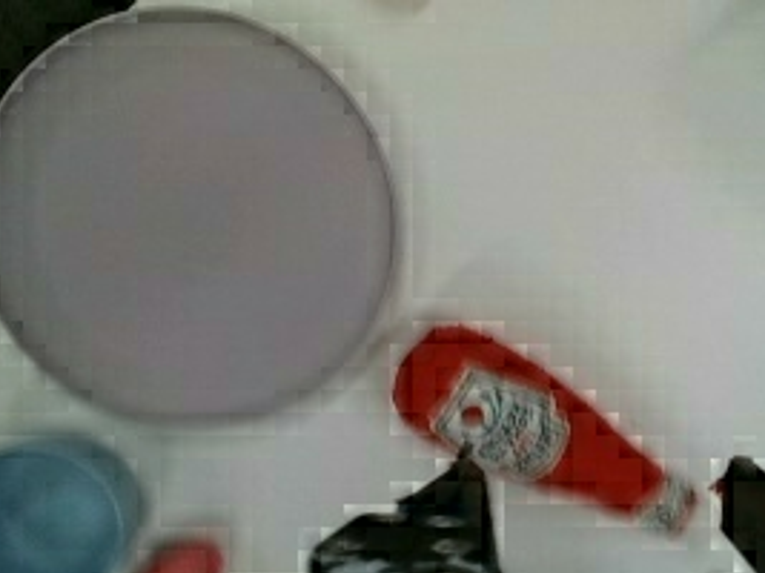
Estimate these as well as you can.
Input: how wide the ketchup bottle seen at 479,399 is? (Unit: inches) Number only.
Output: 2.3
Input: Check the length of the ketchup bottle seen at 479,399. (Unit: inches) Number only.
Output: 7.7
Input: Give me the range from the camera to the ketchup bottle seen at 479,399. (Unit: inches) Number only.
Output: 20.1
